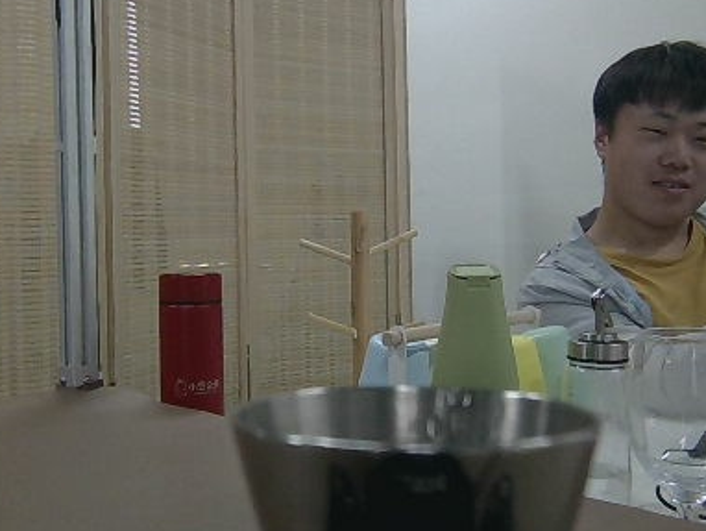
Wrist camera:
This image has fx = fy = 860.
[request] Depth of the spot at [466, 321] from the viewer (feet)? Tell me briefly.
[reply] Roughly 2.1 feet.
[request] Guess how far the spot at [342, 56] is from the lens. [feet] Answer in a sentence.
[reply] I'd estimate 6.3 feet.
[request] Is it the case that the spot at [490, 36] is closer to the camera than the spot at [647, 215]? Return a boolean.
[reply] false
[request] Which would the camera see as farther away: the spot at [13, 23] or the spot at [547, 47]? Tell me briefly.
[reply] Farther: the spot at [547, 47]
